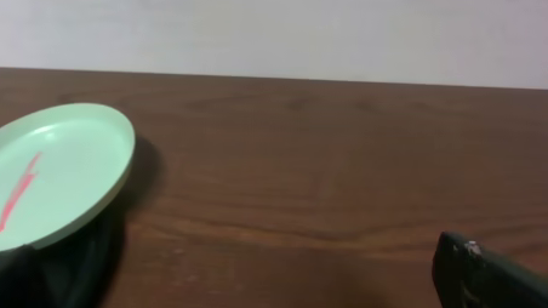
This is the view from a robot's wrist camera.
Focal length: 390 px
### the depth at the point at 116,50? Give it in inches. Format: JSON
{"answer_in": 23.0}

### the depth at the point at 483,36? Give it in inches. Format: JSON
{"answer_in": 22.3}

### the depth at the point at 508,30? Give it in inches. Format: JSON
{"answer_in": 22.1}

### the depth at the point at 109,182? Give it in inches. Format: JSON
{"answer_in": 13.0}

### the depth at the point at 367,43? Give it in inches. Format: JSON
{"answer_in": 22.6}

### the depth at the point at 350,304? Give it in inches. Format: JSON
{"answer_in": 11.4}

